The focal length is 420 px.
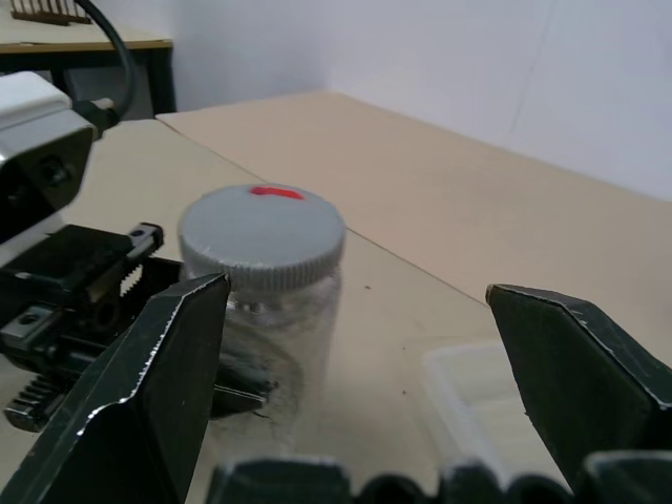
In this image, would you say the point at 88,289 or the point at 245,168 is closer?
the point at 88,289

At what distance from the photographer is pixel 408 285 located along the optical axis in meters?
0.359

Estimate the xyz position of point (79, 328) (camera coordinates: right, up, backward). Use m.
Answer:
(-0.086, -0.026, -0.142)

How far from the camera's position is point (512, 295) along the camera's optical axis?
91 millimetres

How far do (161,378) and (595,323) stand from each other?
7.2cm

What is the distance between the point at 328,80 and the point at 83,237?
0.788 m

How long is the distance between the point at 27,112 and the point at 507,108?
0.683m

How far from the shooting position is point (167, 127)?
64.1 centimetres

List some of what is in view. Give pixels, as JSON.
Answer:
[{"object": "box", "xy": [494, 405]}]

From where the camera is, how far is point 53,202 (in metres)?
0.144

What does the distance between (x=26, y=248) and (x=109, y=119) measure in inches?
2.31

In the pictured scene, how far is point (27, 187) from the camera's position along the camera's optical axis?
130mm

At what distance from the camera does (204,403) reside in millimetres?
83

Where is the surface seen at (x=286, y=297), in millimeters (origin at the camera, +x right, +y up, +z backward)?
(-12, -13, -116)

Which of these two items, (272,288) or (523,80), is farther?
(523,80)

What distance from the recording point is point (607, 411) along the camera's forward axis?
6.5 cm

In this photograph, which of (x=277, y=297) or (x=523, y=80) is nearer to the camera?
(x=277, y=297)

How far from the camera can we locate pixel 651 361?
0.208 feet
